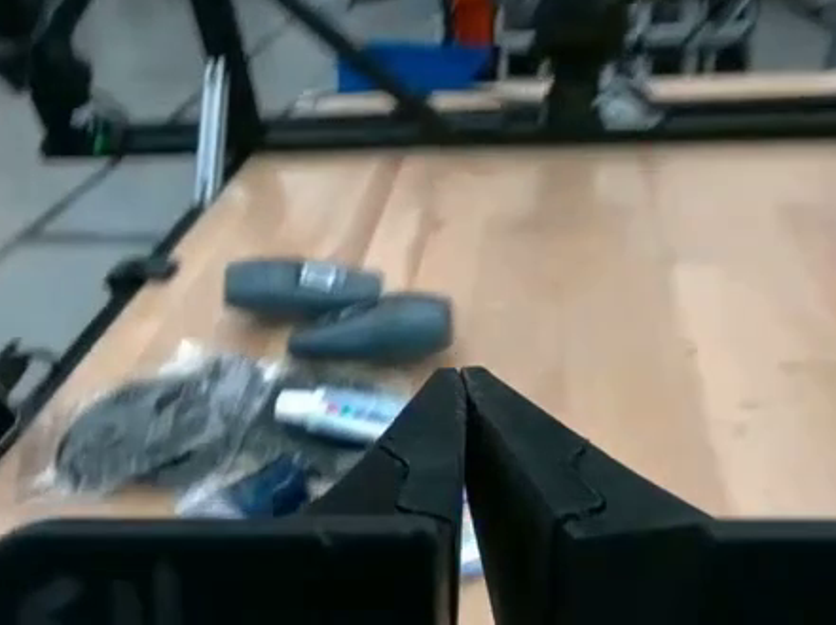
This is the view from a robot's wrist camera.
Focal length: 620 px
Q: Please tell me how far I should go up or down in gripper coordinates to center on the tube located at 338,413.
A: 13cm down.
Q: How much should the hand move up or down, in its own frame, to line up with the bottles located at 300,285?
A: 10cm down.
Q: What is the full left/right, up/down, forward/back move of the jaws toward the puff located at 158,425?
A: 15cm to the left, 15cm down and 21cm forward.
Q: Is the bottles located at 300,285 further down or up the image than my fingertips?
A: Up.
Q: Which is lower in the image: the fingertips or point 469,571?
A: Point 469,571.
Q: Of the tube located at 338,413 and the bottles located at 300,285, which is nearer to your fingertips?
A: closer: the tube
